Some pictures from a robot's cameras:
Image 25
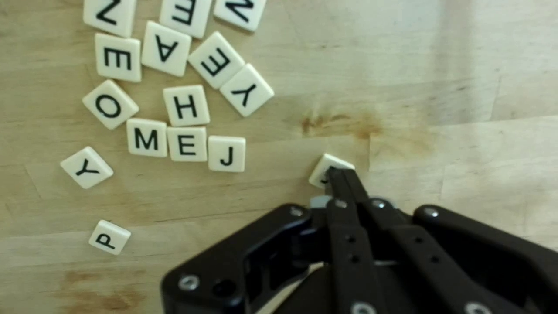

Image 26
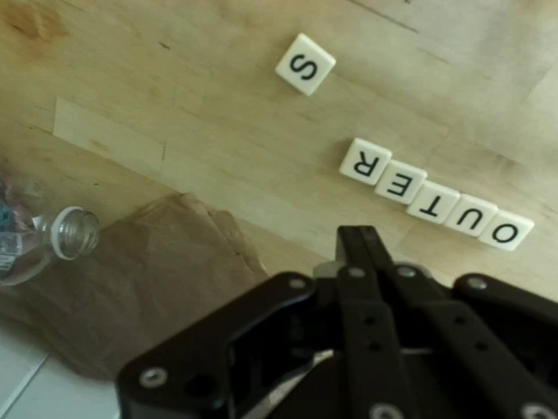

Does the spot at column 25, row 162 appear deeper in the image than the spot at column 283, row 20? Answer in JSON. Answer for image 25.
{"value": true}
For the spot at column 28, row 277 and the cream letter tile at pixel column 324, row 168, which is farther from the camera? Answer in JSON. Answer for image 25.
{"value": "spot at column 28, row 277"}
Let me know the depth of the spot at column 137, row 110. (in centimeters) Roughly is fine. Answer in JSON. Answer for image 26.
{"value_cm": 21}
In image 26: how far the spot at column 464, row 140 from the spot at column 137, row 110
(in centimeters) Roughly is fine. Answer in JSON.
{"value_cm": 15}
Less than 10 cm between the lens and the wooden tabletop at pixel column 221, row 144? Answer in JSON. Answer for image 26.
{"value": false}
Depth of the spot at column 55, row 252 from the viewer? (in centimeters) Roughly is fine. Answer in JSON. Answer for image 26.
{"value_cm": 22}
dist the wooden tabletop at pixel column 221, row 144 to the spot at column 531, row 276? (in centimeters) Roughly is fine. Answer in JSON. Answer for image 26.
{"value_cm": 17}
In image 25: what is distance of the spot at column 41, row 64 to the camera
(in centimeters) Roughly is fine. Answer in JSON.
{"value_cm": 14}
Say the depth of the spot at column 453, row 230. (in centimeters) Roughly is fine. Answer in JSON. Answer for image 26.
{"value_cm": 21}
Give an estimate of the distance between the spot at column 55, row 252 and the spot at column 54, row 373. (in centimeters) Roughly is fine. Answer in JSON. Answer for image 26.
{"value_cm": 21}
